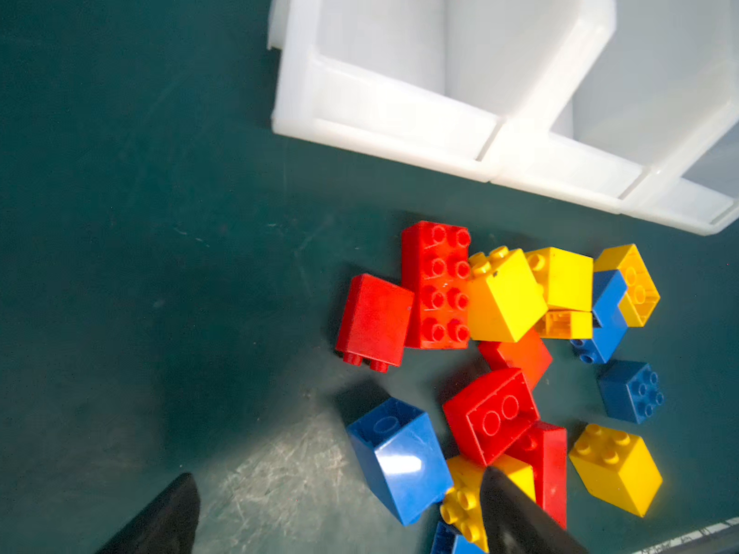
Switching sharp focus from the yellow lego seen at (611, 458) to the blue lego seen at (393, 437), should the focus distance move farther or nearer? nearer
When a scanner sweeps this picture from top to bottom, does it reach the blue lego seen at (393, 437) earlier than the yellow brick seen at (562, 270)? no
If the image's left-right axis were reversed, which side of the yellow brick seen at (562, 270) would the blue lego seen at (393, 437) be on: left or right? right
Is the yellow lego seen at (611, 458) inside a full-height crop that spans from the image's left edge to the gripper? no
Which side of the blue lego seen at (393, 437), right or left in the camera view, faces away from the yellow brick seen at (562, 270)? left
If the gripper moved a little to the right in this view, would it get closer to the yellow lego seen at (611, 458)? yes
